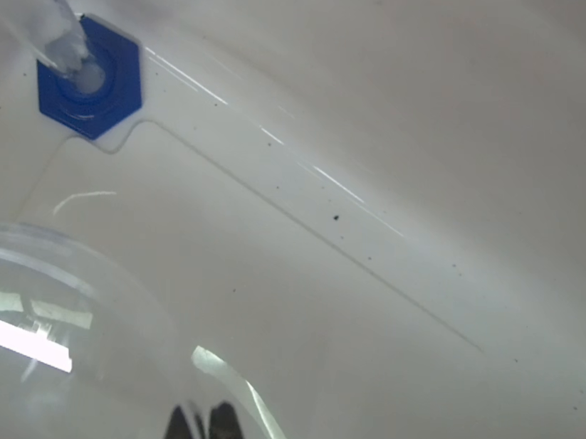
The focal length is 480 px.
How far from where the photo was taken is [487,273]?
22.4 cm

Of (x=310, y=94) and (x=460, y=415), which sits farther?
(x=460, y=415)

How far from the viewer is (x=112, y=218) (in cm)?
18.0

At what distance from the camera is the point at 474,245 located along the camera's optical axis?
0.221 meters

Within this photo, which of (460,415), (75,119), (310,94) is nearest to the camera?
(75,119)

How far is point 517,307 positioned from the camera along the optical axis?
22.8 cm

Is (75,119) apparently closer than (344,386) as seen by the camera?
Yes

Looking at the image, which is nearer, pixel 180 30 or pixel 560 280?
pixel 180 30

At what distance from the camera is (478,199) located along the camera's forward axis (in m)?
0.220

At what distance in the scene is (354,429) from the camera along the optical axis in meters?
0.214

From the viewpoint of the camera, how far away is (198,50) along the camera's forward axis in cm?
18.3

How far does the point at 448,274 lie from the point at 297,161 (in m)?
0.077

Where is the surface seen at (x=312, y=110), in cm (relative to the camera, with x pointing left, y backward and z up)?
(-0.7, -19.8, 4.2)

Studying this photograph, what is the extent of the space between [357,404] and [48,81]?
0.569ft

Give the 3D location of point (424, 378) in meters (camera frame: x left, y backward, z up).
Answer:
(-0.051, -0.220, -0.059)

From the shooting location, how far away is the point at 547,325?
0.233 m

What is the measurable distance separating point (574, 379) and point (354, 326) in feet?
0.320

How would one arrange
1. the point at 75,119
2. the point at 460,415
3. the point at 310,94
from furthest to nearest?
the point at 460,415 > the point at 310,94 > the point at 75,119

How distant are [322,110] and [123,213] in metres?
0.090

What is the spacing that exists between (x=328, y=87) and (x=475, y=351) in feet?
0.392

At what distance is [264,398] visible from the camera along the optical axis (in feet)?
0.665

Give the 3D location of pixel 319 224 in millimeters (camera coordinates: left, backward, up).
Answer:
(-9, -203, -1)
